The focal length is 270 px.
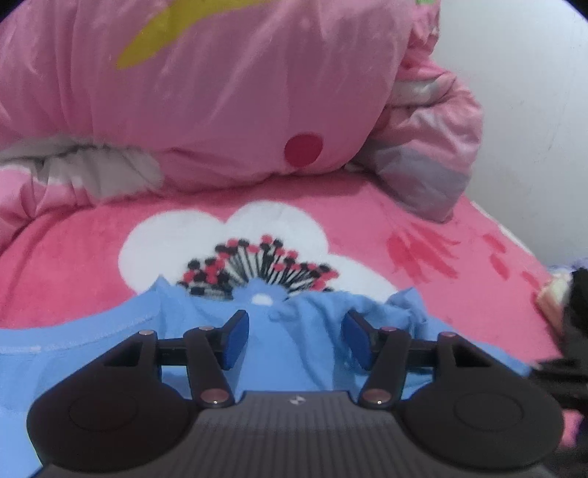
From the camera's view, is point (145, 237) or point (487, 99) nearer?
point (145, 237)

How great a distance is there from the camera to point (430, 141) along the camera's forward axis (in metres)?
0.304

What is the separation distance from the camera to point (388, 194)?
0.379 meters

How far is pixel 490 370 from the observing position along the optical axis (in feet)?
0.199

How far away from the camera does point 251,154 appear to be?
0.259m

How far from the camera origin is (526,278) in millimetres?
305

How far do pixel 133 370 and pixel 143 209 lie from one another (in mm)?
213

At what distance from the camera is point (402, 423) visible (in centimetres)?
5.0

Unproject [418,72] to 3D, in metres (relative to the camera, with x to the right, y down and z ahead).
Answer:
(0.155, -0.229, 0.273)

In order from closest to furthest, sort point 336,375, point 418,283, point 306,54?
point 336,375, point 306,54, point 418,283

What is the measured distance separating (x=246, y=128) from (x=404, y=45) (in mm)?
203

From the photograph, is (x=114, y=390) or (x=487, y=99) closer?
(x=114, y=390)

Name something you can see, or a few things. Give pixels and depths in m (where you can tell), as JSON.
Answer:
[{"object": "white wall", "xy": [533, 92]}, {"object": "bunched pink duvet", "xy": [221, 92], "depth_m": 0.193}, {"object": "light blue T-shirt", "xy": [294, 341], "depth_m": 0.166}, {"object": "pink bedspread", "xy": [459, 293], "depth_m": 0.248}]

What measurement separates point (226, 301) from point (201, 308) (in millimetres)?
21

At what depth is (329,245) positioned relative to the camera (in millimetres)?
259

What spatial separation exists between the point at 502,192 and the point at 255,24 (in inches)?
47.55

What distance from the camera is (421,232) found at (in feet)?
1.041

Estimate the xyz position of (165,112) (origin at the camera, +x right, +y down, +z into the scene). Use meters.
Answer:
(-0.111, -0.116, 0.192)
